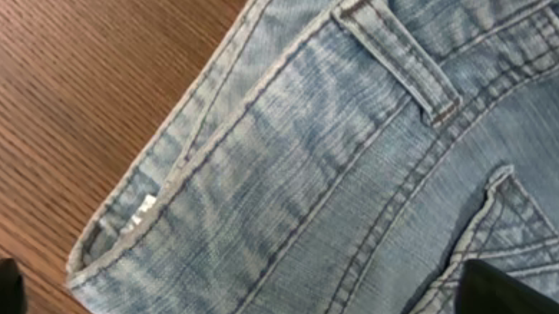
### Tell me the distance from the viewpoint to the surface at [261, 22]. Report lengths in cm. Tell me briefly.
The estimated depth of the surface at [261, 22] from the camera is 17.9 centimeters.

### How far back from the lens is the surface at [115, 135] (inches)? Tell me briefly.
From where the picture was taken, the surface at [115, 135] is about 6.7 inches away.

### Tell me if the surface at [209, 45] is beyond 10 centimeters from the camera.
Yes

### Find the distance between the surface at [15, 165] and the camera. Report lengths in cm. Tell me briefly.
The distance between the lens and the surface at [15, 165] is 16.0 centimeters.

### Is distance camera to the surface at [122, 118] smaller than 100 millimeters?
No

